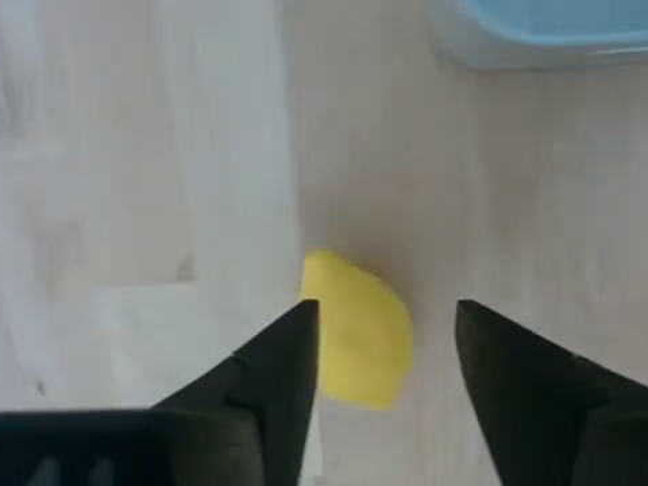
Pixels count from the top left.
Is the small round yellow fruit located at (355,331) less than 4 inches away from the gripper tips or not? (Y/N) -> Y
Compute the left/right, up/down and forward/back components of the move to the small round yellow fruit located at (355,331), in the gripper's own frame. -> left by 0.4 inches, down by 1.1 inches and forward by 1.8 inches
